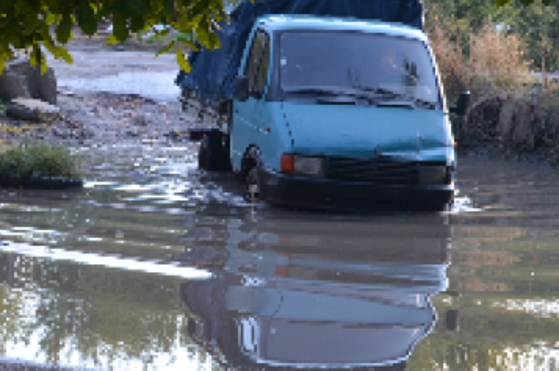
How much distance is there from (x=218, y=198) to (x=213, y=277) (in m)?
5.57

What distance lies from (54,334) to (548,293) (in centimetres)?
451

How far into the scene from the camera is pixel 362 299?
11166 millimetres

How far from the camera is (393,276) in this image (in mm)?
12311

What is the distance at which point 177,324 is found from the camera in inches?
395

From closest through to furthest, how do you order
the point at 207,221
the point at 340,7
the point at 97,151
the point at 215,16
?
the point at 215,16 < the point at 207,221 < the point at 340,7 < the point at 97,151

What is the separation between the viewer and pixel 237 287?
1152cm

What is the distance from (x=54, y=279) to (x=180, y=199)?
5.64 metres

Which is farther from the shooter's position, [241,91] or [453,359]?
[241,91]

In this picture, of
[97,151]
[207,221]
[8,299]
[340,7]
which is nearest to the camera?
[8,299]

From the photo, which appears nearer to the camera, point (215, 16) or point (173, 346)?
point (215, 16)

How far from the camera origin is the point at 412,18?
1876 cm

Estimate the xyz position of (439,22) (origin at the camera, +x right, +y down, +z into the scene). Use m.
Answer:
(3.87, -3.95, 32.39)

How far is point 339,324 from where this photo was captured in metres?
10.1

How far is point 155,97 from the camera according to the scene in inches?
1240

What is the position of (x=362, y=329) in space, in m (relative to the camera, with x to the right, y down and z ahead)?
(0.62, 1.08, 10.02)

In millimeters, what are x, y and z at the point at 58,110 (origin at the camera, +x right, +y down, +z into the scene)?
(-4469, -1520, 27120)

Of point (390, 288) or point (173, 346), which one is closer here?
point (173, 346)

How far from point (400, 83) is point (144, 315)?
694 centimetres

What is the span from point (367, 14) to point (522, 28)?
14.2 metres

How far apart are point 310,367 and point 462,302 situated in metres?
2.67

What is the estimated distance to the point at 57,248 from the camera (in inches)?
524

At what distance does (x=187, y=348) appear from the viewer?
9.32m
